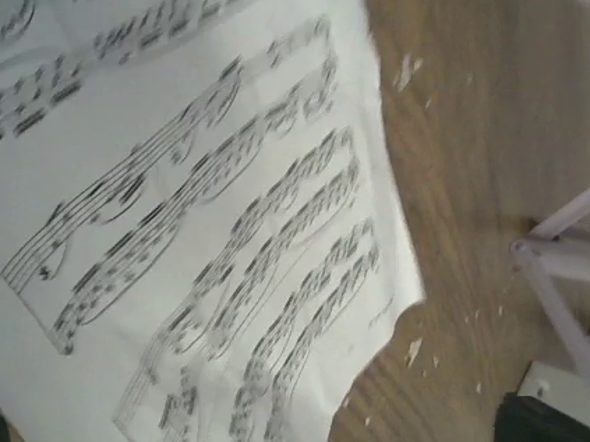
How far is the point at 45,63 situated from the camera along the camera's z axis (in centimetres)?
12.7

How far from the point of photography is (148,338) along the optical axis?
0.163m

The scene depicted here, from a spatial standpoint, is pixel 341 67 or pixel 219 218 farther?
pixel 341 67

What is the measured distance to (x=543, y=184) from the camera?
1.722 feet

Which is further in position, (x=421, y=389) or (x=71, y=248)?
(x=421, y=389)

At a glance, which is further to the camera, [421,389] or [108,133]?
[421,389]

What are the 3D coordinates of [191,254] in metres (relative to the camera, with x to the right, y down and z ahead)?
(-0.034, 0.011, 0.175)

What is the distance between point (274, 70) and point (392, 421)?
22.8cm

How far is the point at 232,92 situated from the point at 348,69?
0.071 metres

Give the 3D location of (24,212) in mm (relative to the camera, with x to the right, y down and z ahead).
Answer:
(-66, -2, 127)

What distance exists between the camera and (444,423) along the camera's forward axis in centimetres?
40.5

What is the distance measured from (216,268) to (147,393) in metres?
0.047

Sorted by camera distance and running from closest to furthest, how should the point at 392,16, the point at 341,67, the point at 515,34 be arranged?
1. the point at 341,67
2. the point at 392,16
3. the point at 515,34

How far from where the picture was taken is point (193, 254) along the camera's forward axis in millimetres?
175

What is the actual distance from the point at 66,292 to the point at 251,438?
10.7 cm

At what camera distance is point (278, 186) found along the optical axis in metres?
0.207

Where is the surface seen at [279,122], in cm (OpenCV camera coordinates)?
(-0.6, -3.6, 20.2)

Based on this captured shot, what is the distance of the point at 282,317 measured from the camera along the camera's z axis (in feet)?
0.724

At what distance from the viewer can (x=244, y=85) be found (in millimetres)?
184

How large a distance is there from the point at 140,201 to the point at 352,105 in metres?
0.117

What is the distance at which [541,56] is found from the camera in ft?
1.516

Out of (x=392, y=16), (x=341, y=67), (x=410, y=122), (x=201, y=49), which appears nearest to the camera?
(x=201, y=49)
